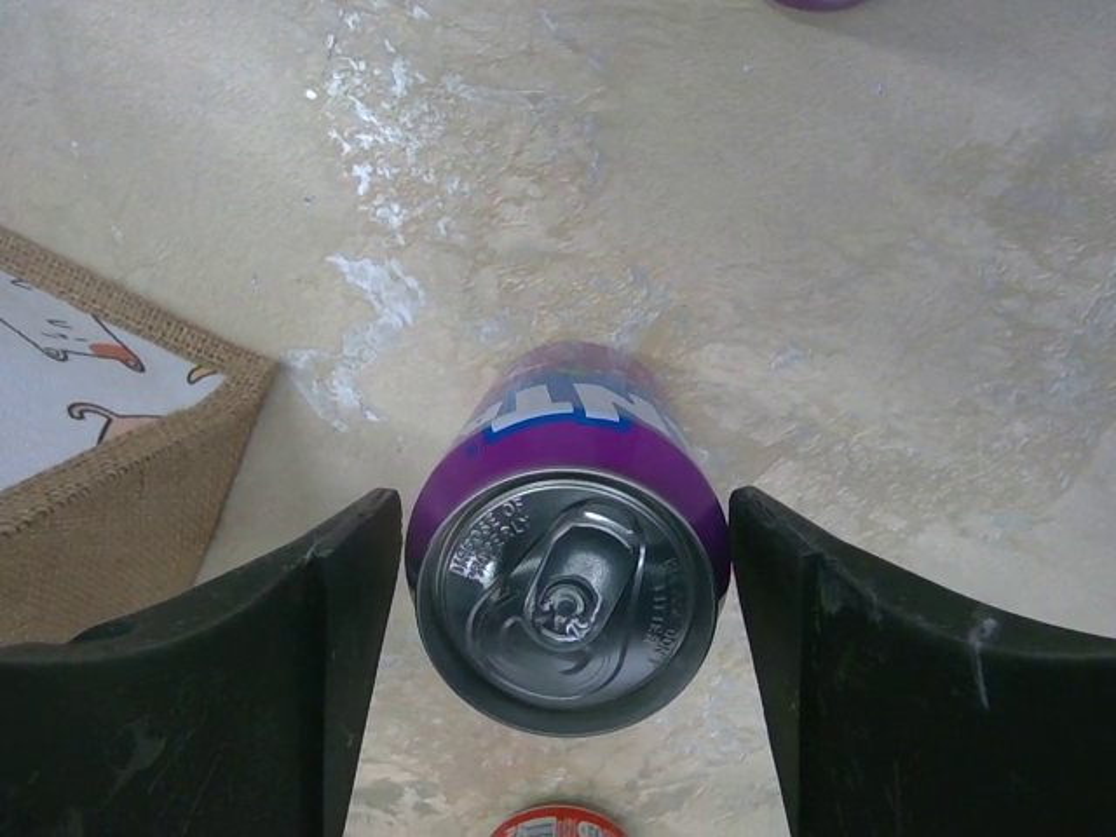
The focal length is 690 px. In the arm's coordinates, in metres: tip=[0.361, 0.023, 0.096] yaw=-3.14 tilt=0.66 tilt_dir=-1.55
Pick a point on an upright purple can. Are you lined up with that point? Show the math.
Upright purple can: pixel (567, 583)
Spot straight below the gripper: (564, 500)
Offset right in the picture ≈ 0.001 m
Offset up in the picture ≈ -0.005 m
Picture right, in the arm's axes = (cos(yaw), sin(yaw)) = (cos(-3.14), sin(-3.14)) = (-1.000, -0.002)
Picture up, in the arm's axes = (-sin(yaw), cos(yaw)) = (0.002, -1.000)
Move = offset right · picture right + offset up · picture up = 0.001 · (-1.000, -0.002) + (-0.005) · (0.002, -1.000) = (-0.001, 0.005) m
Target = tip + move = (0.361, 0.023) + (-0.001, 0.005) = (0.360, 0.028) m
Length of the move = √((-0.001)² + 0.005²) = 0.005 m
Lined up (within 0.02 m)? 0.005 < 0.02, so yes
